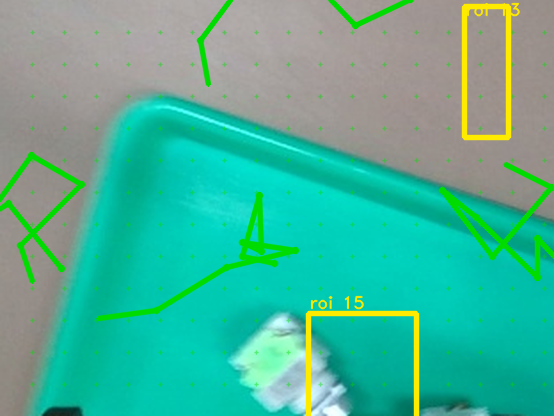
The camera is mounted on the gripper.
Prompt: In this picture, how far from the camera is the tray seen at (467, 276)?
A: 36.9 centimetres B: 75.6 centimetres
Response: A

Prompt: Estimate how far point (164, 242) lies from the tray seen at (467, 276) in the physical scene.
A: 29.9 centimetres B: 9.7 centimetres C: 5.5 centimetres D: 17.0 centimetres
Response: D

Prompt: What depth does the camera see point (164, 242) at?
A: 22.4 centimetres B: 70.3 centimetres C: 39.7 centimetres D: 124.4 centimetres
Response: C

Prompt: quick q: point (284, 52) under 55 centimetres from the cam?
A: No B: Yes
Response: B

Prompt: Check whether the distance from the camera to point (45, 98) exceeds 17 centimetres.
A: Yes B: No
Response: A

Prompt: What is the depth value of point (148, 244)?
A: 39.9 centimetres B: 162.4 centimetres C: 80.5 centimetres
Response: A

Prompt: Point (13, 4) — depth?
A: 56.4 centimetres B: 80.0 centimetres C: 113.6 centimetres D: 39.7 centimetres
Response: D

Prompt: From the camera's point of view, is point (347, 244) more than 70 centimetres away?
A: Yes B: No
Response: B

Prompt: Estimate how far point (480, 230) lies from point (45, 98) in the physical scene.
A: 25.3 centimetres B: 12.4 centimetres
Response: A

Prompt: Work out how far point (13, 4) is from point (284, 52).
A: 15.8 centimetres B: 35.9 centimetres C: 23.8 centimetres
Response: A

